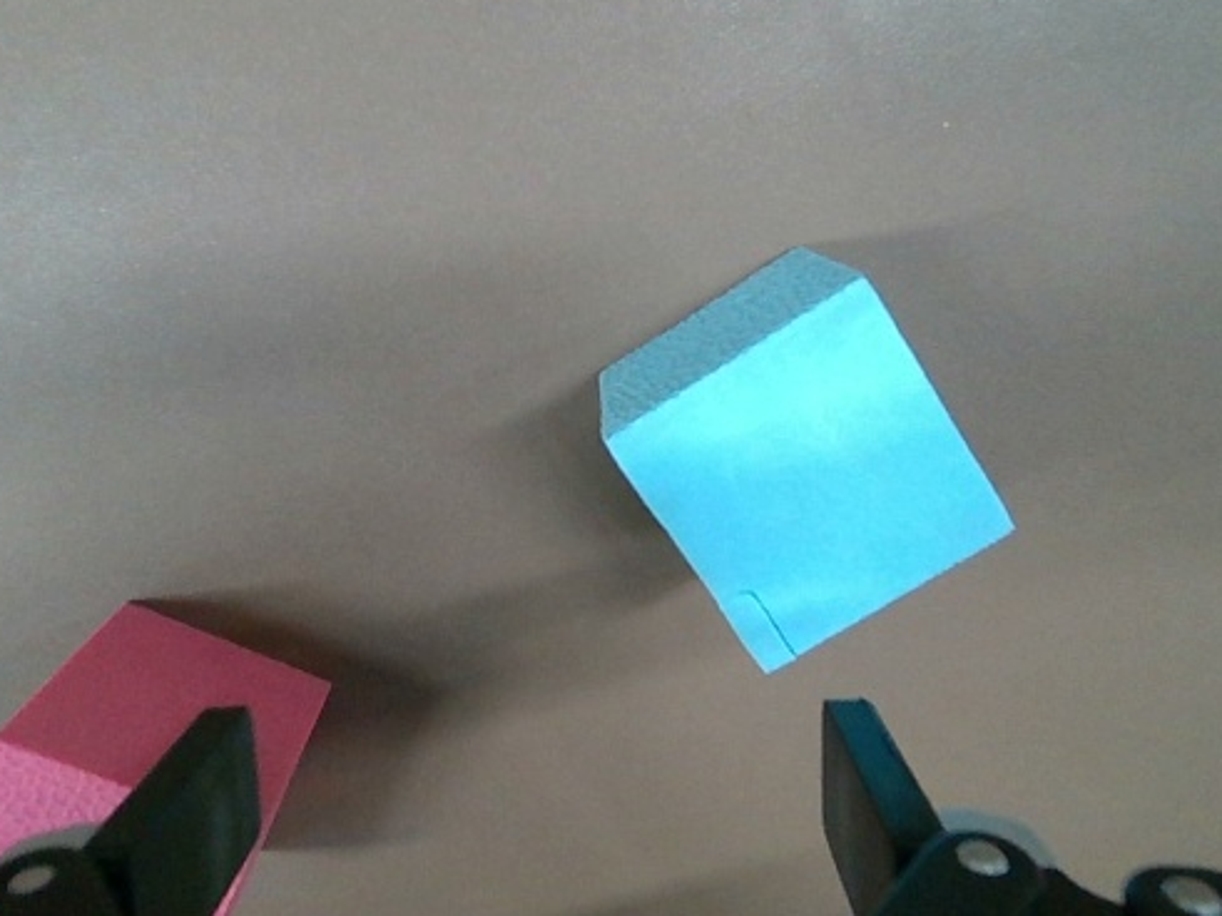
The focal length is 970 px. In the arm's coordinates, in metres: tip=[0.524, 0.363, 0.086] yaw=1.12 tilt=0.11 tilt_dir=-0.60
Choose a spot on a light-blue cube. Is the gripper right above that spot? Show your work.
Light-blue cube: at (800, 489)
Where the gripper would land: (566, 519)
Gap right in the picture ≈ 0.049 m
Gap up in the picture ≈ 0.030 m
Picture right, in the arm's axes = (cos(yaw), sin(yaw)) = (cos(1.12), sin(1.12)) = (0.436, 0.900)
Picture up, in the arm's axes = (-sin(yaw), cos(yaw)) = (-0.900, 0.436)
Move = gap right * picture right + gap up * picture up = 0.049 * (0.436, 0.900) + 0.030 * (-0.900, 0.436) = (-0.006, 0.057) m
Target = tip + move = (0.524, 0.363) + (-0.006, 0.057) = (0.518, 0.420) m
Distance to move = sqrt((-0.006)^2 + 0.057^2) = 0.057 m
Lined up (within 0.02 m)? 0.057 >= 0.02, so no
